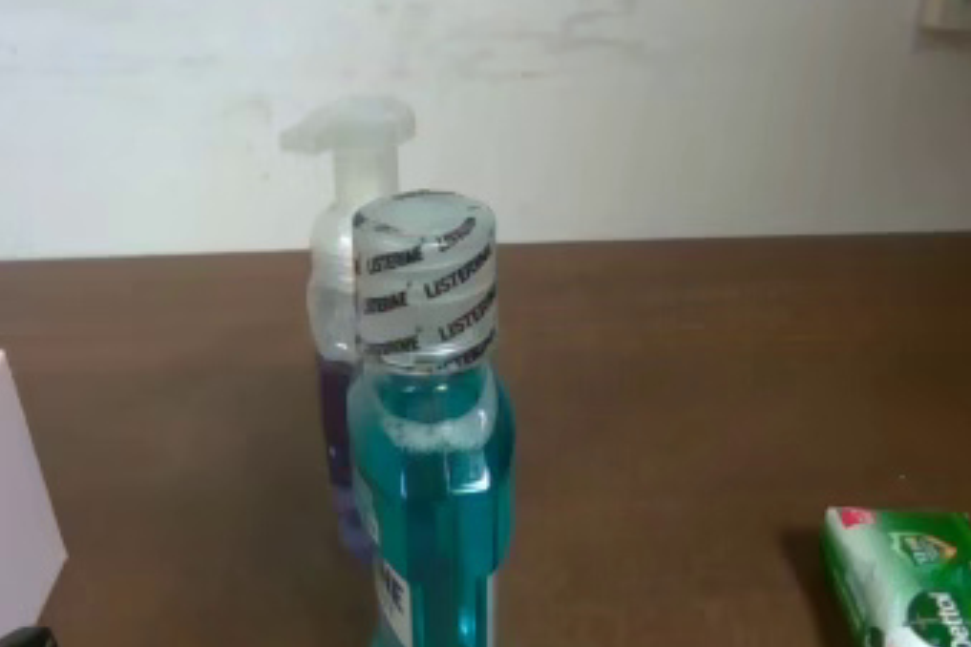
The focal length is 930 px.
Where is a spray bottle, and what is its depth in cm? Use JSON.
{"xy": [359, 127], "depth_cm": 58.6}
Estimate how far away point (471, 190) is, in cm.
62.5
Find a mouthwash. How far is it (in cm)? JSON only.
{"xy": [428, 399], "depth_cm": 20.4}
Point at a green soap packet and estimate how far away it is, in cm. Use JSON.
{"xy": [943, 625], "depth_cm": 29.0}
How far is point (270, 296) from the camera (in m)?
0.568
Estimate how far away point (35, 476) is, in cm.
33.5
